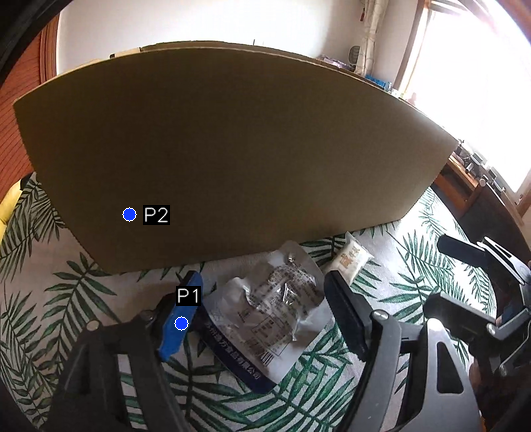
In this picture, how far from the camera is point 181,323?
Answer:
Maybe 7.7 centimeters.
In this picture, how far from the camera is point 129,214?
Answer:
Depth: 7.4 centimeters.
